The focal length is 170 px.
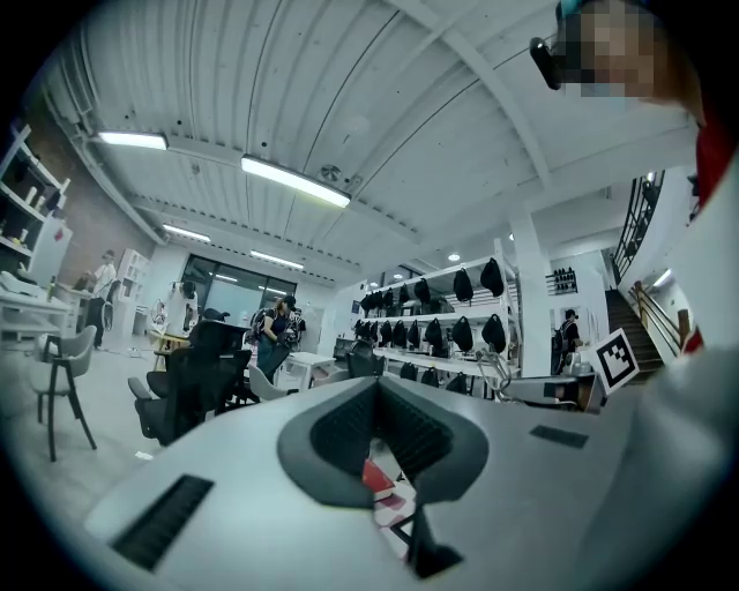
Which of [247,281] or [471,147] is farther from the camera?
[247,281]

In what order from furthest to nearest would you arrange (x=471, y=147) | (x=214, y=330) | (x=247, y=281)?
(x=247, y=281) > (x=471, y=147) > (x=214, y=330)

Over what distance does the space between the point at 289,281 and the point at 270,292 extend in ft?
1.951

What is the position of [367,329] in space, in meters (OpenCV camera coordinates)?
(-0.069, 0.504, 2.366)

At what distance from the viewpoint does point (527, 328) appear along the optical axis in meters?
1.196

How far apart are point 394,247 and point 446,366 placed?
2.482m

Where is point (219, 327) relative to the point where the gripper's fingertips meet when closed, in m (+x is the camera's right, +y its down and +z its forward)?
(-0.733, 0.109, 0.554)

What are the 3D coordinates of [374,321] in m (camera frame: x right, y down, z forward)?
(0.026, 0.382, 2.314)

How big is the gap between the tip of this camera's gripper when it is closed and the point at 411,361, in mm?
1630

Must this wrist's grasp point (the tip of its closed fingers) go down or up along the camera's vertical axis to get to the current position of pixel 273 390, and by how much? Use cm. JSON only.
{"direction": "down", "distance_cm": 75.4}

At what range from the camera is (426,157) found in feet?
4.781

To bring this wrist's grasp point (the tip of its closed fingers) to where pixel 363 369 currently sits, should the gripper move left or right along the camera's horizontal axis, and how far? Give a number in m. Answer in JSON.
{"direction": "left", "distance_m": 0.101}

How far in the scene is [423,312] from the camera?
1.832 meters

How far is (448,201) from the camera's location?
198.6cm

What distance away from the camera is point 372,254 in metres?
3.696

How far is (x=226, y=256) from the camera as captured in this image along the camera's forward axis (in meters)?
3.810

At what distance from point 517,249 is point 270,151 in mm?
2806

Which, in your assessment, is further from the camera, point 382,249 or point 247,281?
point 247,281

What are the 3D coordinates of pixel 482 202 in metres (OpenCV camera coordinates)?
(1.438, -1.195, 1.924)

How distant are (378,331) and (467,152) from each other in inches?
87.19

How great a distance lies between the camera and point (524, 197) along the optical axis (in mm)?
1381

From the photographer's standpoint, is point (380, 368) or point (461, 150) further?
point (380, 368)

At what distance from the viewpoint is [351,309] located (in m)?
4.972

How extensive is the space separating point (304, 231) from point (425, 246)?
2.224 m

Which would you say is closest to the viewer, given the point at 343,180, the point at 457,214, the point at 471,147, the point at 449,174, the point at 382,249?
the point at 471,147

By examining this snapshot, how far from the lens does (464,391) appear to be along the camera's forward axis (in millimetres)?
1070

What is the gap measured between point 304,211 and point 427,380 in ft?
9.263
